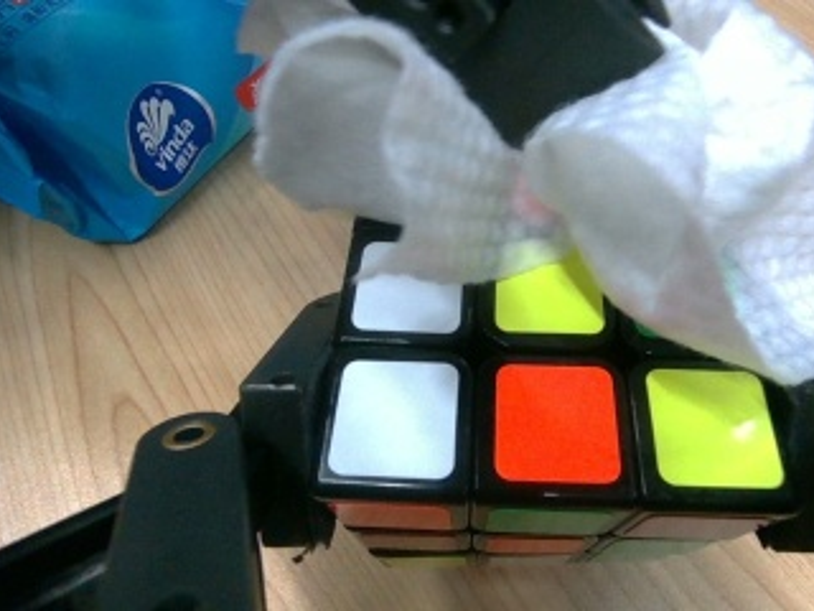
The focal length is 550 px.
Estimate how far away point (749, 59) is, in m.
0.073
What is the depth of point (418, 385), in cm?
7.3
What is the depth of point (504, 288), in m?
0.080
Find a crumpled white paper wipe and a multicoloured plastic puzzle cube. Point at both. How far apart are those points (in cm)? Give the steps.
Crumpled white paper wipe: pixel (705, 207), depth ≈ 6.3 cm
Multicoloured plastic puzzle cube: pixel (555, 421), depth ≈ 7.1 cm
Gap in the image plane ≈ 3.1 cm
Depth gap = 7.1 − 6.3 = 0.8 cm
Total distance = √(gap in the image plane² + depth gap²) = √(3.1² + 0.8²) = 3.2 cm
